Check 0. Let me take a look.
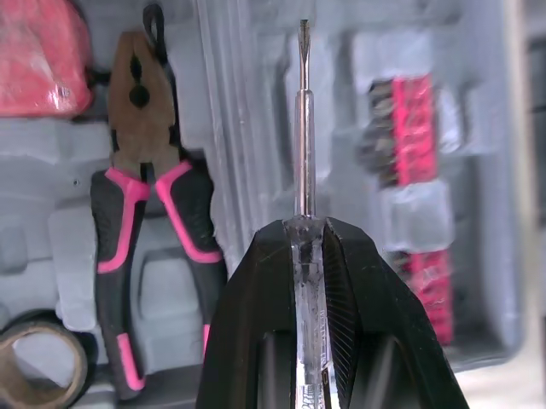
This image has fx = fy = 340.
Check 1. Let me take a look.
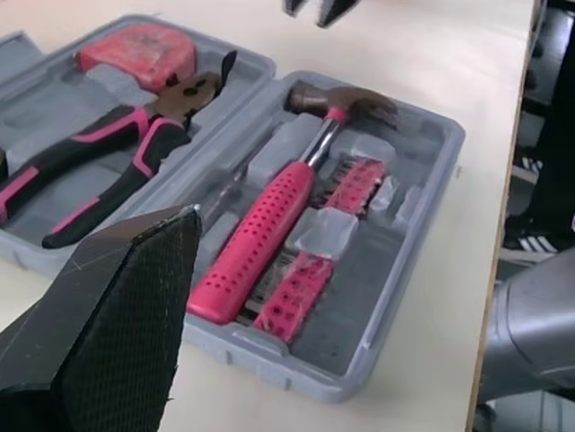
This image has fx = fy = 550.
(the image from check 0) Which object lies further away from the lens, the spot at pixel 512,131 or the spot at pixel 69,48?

I think the spot at pixel 512,131.

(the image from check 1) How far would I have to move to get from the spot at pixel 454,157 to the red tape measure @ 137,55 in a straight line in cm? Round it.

My estimate is 20 cm.

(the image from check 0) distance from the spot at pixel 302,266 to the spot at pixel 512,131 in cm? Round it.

Roughly 13 cm in a straight line.

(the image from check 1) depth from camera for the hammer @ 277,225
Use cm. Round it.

Maybe 26 cm.

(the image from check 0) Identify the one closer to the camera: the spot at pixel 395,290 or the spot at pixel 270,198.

The spot at pixel 395,290 is nearer the lens.

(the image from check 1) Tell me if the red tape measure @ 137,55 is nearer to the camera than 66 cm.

Yes

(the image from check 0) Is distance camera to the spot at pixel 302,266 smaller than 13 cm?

Yes

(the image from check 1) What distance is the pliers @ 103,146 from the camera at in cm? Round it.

It's roughly 29 cm from the lens.

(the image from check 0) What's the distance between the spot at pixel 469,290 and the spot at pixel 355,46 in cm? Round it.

The distance is about 13 cm.

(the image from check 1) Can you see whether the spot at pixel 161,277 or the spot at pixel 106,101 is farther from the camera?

The spot at pixel 106,101 is the more distant one.

